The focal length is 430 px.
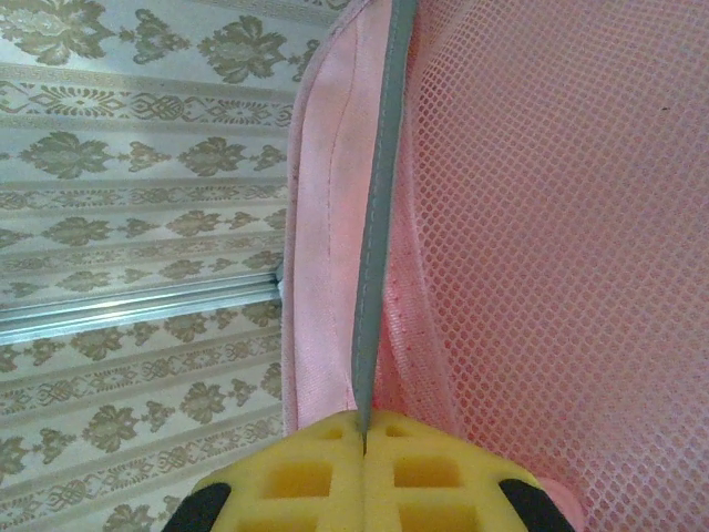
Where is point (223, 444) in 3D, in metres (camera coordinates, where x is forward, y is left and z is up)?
(0.695, 0.218, -0.290)

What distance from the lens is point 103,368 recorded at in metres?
0.666

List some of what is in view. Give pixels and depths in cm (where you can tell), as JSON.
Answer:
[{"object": "student bag", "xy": [531, 222], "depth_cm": 12.0}, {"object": "grey strip", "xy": [377, 212]}]

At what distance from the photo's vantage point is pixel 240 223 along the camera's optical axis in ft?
2.052

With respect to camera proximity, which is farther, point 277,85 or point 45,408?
point 45,408

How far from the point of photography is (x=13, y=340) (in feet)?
2.053

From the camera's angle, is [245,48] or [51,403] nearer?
[245,48]

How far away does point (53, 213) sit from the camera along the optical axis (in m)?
0.466

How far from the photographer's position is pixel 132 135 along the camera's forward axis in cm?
40.4

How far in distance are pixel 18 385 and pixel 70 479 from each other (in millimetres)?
153

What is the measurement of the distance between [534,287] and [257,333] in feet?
2.403

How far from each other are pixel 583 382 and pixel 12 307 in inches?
29.58

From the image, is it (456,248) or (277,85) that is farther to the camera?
(277,85)

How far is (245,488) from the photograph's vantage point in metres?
0.062

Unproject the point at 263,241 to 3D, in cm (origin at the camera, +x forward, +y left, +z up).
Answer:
(69.9, 15.3, 4.0)

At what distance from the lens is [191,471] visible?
25.94 inches

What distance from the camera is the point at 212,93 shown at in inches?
15.36

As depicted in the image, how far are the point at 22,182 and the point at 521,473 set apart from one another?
0.501 meters
